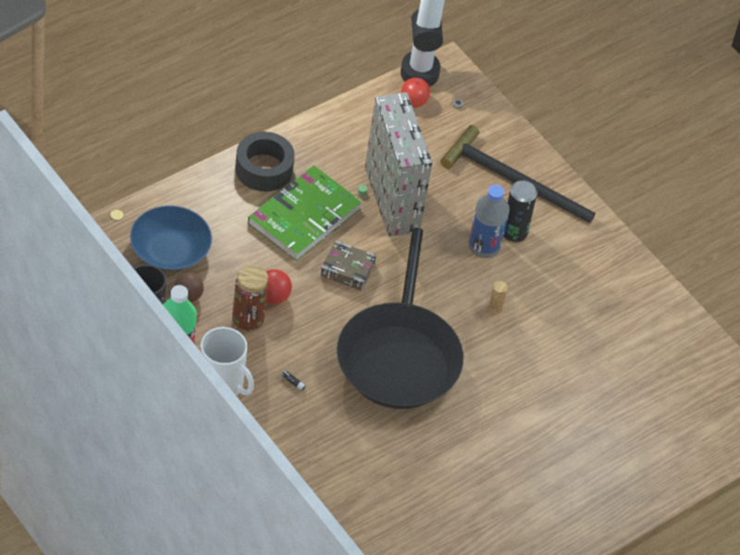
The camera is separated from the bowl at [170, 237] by 526 cm.
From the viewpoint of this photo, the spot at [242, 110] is 661 cm away.
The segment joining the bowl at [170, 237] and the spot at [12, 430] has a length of 63 cm.
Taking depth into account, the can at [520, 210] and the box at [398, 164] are 27 cm apart.
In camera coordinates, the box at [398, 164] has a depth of 516 cm.
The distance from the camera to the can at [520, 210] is 526 cm.
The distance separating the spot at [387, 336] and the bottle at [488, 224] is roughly 30 cm.
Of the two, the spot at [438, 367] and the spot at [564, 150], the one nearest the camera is the spot at [438, 367].
